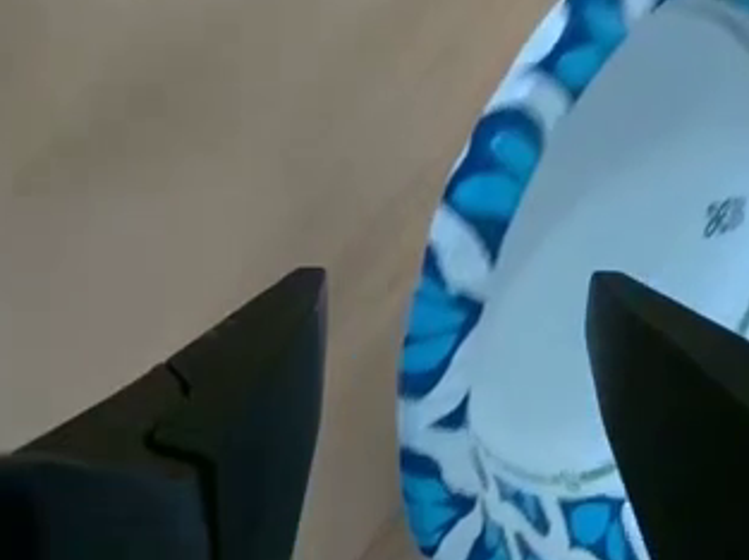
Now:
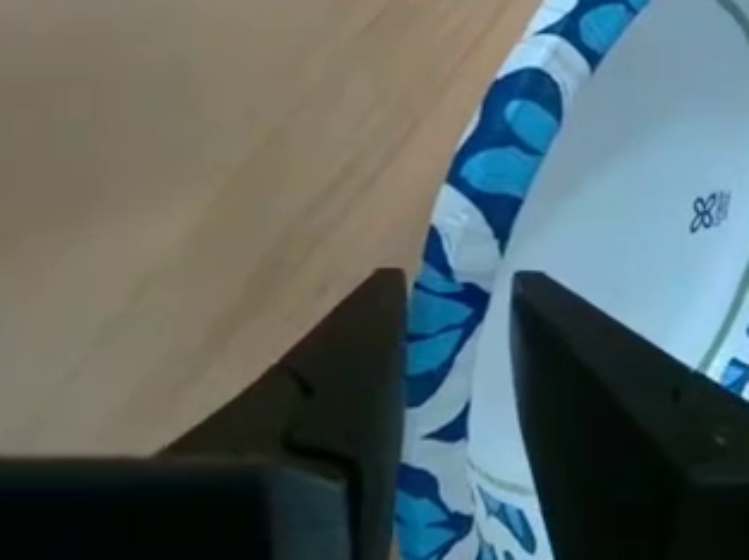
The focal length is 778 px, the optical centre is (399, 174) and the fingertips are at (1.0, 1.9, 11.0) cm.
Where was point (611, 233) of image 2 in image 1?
[619, 240]
